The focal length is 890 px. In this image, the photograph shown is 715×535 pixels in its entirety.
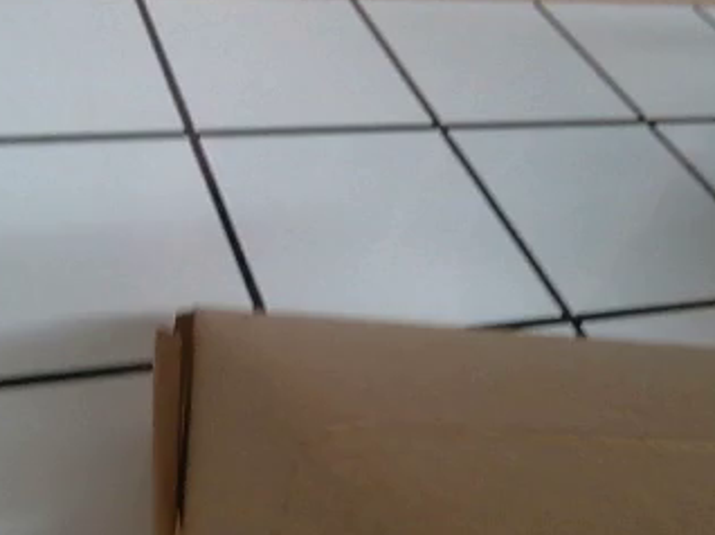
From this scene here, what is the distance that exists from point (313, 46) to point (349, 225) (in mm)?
111

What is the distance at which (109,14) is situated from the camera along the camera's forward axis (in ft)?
1.154

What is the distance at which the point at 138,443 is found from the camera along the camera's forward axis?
215 millimetres

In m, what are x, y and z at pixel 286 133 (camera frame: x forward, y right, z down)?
(0.325, -0.026, -0.049)

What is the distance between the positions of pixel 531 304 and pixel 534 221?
0.143ft

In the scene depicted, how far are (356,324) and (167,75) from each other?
0.460 ft

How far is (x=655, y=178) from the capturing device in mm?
366

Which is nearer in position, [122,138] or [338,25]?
[122,138]

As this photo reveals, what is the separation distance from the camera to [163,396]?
0.701 feet

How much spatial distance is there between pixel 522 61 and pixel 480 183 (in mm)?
100

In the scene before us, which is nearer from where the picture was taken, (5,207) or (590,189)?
(5,207)

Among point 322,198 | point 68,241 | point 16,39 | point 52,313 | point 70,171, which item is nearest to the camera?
point 52,313

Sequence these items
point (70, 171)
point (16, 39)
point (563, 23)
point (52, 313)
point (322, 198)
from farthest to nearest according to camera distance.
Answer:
point (563, 23)
point (16, 39)
point (322, 198)
point (70, 171)
point (52, 313)

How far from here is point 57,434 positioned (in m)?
0.210

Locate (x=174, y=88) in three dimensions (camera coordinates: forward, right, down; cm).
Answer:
(32.8, -6.8, -6.7)

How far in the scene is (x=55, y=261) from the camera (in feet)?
0.822

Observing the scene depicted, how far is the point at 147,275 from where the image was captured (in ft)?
0.842

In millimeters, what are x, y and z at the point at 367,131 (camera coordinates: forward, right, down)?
(339, 3, -51)

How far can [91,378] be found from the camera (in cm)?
22.5

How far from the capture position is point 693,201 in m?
0.362

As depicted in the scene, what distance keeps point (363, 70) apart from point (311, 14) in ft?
0.143

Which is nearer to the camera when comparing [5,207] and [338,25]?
[5,207]

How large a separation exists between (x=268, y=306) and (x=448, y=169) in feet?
0.345
